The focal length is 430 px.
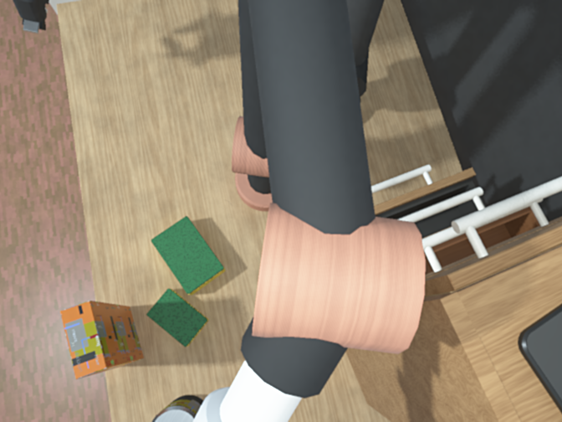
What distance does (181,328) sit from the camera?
2.310 ft

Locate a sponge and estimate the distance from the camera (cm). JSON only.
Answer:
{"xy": [177, 317], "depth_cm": 70.8}

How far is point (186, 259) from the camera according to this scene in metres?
0.721

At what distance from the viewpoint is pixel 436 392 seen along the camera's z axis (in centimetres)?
35.4

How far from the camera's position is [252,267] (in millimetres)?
759

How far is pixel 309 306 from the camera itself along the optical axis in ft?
0.770

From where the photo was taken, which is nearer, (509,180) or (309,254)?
(309,254)

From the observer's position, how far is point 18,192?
172.9 centimetres

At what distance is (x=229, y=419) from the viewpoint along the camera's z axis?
0.288 m

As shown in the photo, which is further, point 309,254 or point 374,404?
point 374,404

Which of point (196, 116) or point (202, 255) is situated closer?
point (202, 255)

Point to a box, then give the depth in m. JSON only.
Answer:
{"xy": [100, 337], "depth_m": 0.559}

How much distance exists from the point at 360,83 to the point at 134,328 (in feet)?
1.785

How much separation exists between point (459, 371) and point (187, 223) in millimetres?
533

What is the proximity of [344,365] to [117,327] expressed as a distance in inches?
14.57

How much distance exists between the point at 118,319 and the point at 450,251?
0.492m

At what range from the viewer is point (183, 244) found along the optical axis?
0.728 m

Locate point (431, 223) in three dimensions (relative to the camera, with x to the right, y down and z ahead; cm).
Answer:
(24.0, 1.9, 68.0)

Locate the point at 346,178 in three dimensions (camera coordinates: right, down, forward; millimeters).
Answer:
(38, -19, 248)
